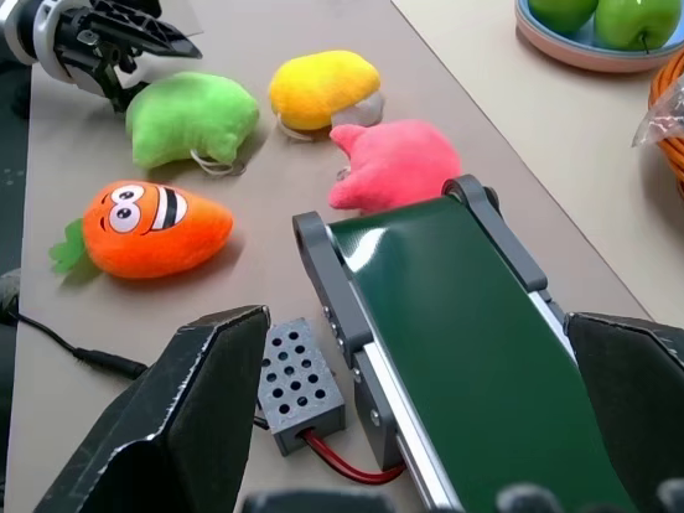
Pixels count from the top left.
Is the toy at (144, 229) small enough across to fit a 20 cm opening?
Answer: yes
Tell me how far into the scene the toy at (144, 229) sits, measured from the camera. [cm]
Answer: 29.8 cm
Find the distance between the conveyor belt at (493, 383) and the toy at (144, 229). [cm]
Answer: 22.7 cm
